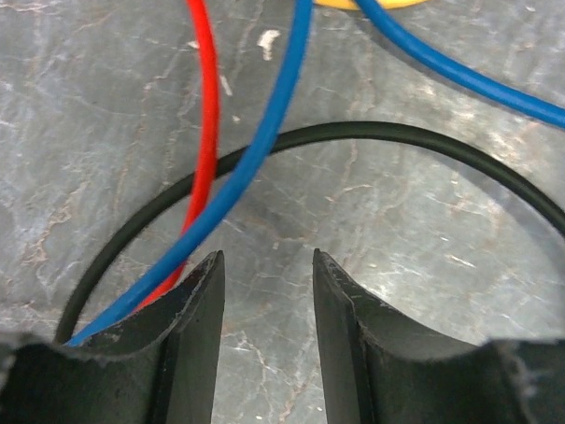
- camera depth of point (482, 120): 15 cm
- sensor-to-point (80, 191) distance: 17 cm
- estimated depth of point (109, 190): 17 cm
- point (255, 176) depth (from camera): 16 cm
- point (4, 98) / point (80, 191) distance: 5 cm
